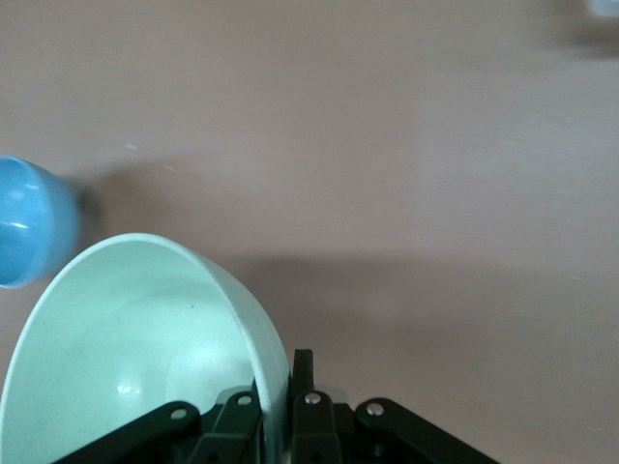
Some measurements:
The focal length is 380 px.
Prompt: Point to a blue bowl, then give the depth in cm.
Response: (29, 233), 40.0 centimeters

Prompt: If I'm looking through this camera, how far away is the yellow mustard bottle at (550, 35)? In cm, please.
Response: not found

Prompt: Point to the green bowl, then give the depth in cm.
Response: (136, 359), 18.9 centimeters

